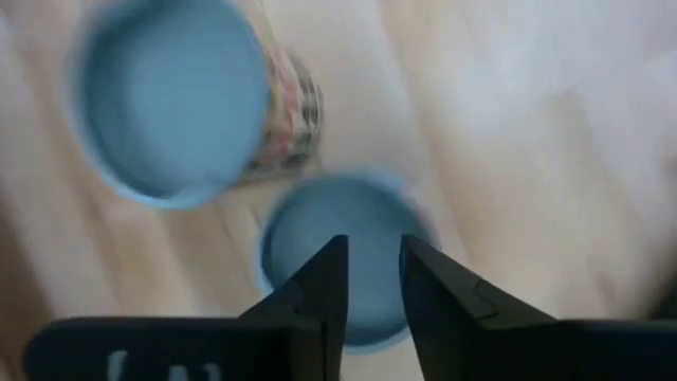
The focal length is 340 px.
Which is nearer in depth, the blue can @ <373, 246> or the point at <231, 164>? It looks like the point at <231, 164> is nearer.
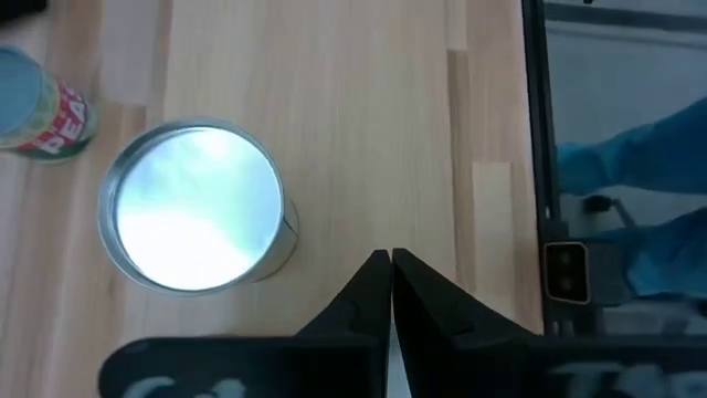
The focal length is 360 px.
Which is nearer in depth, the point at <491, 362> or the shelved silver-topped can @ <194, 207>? It looks like the point at <491, 362> is nearer.
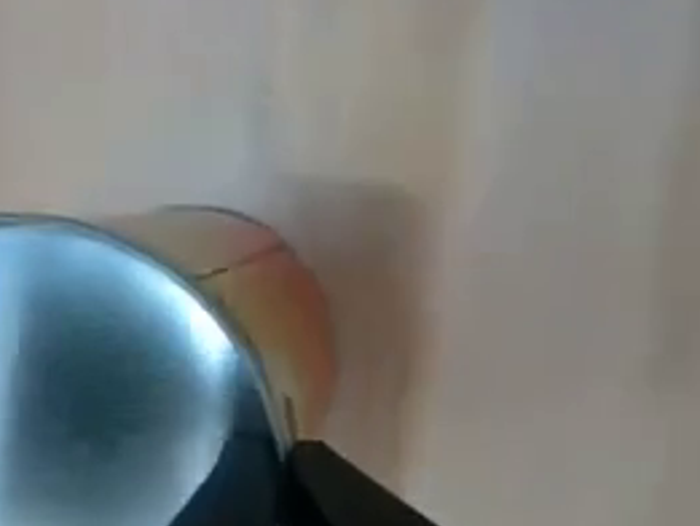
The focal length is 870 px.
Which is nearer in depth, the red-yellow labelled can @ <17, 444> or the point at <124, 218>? It looks like the red-yellow labelled can @ <17, 444> is nearer.
